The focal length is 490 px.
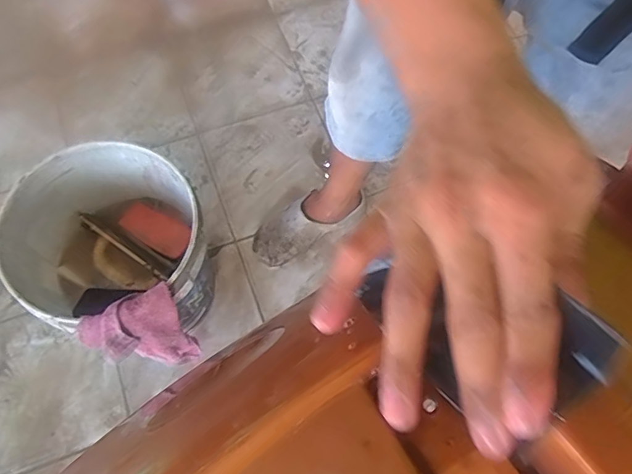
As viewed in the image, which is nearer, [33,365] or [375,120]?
[375,120]

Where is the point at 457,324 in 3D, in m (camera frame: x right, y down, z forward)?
(0.056, 0.035, 0.197)

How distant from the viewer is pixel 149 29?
4.588 ft

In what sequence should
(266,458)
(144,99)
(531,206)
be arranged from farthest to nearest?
(144,99) > (266,458) > (531,206)

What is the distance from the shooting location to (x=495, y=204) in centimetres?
19.4

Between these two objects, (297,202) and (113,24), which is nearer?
(297,202)

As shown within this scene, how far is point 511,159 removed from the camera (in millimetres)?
198

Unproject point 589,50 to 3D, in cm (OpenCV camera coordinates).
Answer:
(23.0, -15.7, 41.5)

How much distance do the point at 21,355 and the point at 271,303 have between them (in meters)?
0.537

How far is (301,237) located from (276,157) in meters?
0.254

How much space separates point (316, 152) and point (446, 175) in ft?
3.350

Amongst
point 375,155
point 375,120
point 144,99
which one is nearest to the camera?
point 375,120

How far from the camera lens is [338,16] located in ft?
4.578

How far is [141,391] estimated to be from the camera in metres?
1.013

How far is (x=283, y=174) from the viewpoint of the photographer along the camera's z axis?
118.9cm

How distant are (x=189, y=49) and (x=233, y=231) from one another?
0.589 metres

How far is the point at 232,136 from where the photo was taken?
1234 millimetres

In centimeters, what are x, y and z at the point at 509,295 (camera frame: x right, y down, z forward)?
(7.5, 2.2, 19.0)

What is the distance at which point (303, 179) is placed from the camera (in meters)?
1.183

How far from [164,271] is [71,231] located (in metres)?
0.206

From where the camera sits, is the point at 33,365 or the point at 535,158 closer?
the point at 535,158

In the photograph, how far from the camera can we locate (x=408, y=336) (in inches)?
7.94

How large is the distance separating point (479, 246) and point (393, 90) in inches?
20.94
